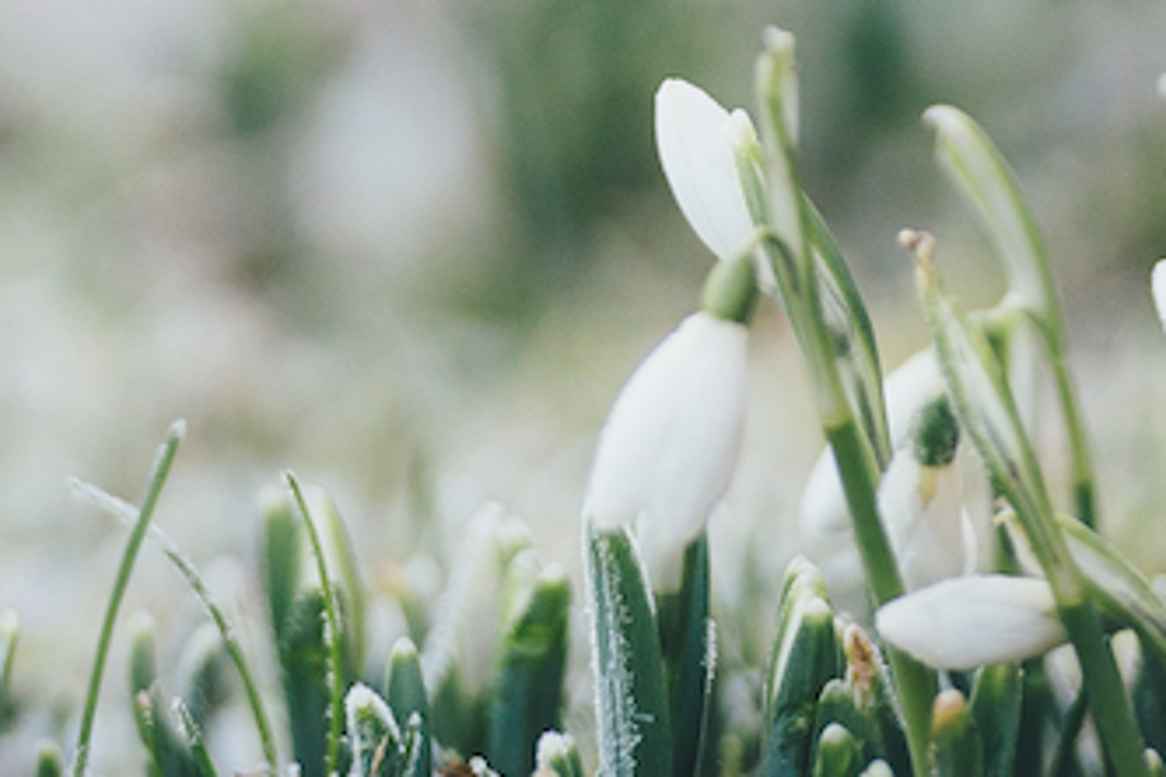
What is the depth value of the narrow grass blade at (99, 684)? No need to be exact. 18 centimeters
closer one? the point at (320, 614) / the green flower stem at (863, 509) the green flower stem at (863, 509)
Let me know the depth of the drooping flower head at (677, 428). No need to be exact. 13 centimeters
